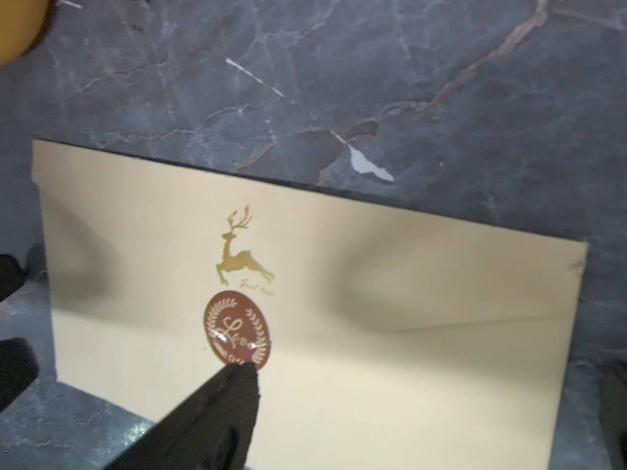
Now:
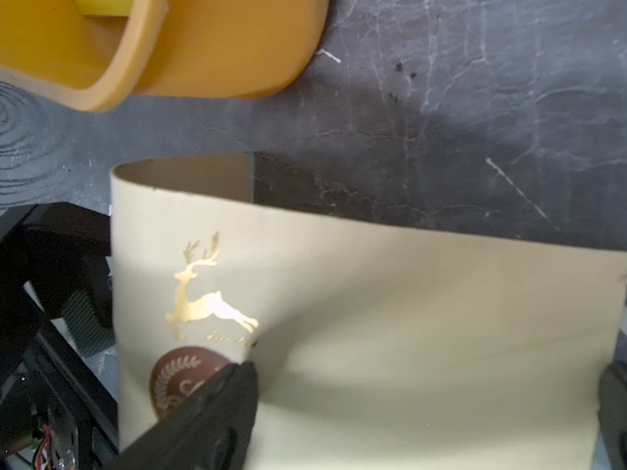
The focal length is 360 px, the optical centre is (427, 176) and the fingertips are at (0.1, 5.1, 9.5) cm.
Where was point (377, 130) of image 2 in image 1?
[131, 66]
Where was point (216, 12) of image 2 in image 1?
out of view
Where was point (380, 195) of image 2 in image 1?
[151, 129]
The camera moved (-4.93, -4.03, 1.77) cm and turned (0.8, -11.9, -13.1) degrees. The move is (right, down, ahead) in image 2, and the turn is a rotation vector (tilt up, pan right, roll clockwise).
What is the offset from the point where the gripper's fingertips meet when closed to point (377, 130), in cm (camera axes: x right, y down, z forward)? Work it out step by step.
Same point in image 1: (131, 66)
Lens distortion: small
With the camera's turn undone = (131, 66) rotated by (-0.8, 11.9, 13.1) degrees = (266, 36)
Parallax in x = 266 − 377 = -111 px
Pixels from centre = 266 − 427 = -161 px
Depth = (focal length × move right − pixels from centre × move ahead) / parallax = (360 × (-4.93) − (-161) × 1.77) / (-111) = (-1774.8 − (-284.97)) / (-111) = -1489.83 / (-111) = 13.4 cm
Right of the camera = (x − centre x) × depth / focal length = (377 − 427) × 13.4 / 360 = -1.9 cm
Down from the camera = (y − centre y) × depth / focal length = (130 − 176) × 13.4 / 360 = -1.7 cm
Offset = (right, down, depth) − fingertips = (-1.9, -1.7, 13.4) − (0.1, 5.1, 9.5) = (-2.0, -6.8, 3.9) cm
Between the fingers? no
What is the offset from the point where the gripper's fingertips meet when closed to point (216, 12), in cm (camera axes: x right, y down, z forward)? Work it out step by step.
Same point in image 1: out of view, so can't triangulate
Depth by eye ≈ 10.6 cm
Right of the camera ≈ -6.2 cm
Down from the camera ≈ -4.5 cm
Offset = (right, down, depth) − fingertips = (-6.2, -4.5, 10.6) − (0.1, 5.1, 9.5) = (-6.3, -9.6, 1.1) cm
Between the fingers? no
